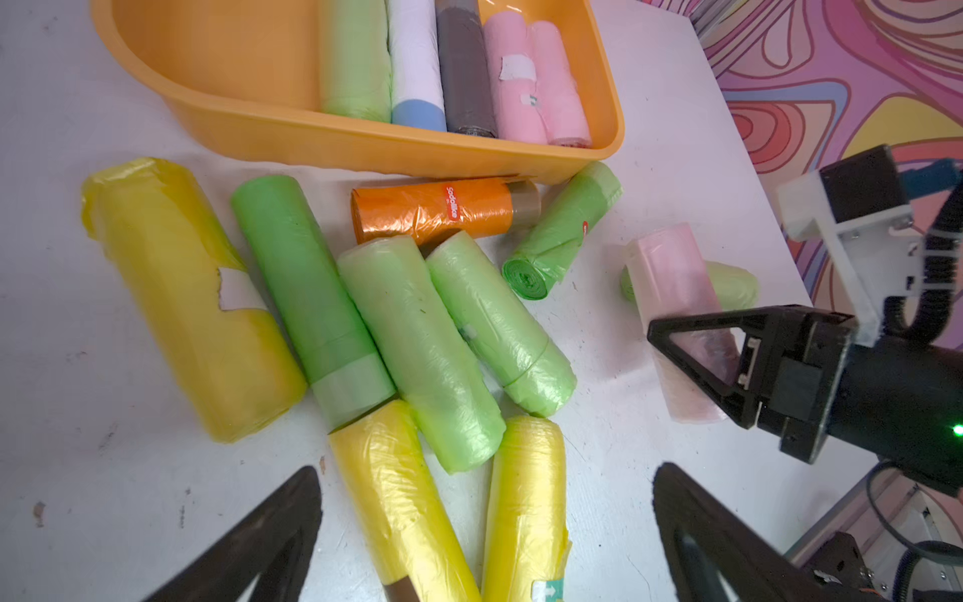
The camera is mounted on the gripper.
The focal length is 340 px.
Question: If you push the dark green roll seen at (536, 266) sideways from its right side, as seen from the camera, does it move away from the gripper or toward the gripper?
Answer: Toward the gripper

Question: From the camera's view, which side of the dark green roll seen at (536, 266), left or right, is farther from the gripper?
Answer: Right

